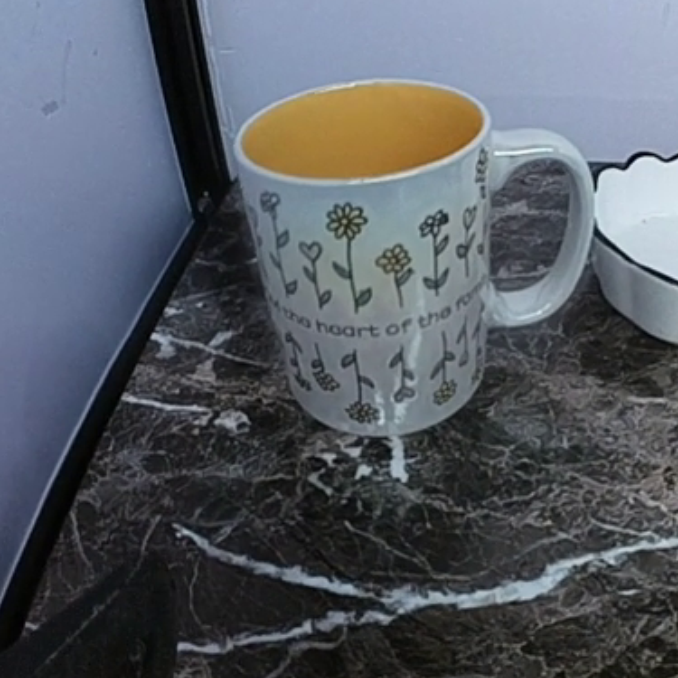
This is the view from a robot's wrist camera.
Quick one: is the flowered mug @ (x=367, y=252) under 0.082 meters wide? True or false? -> false
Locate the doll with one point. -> I don't see any doll in this image.
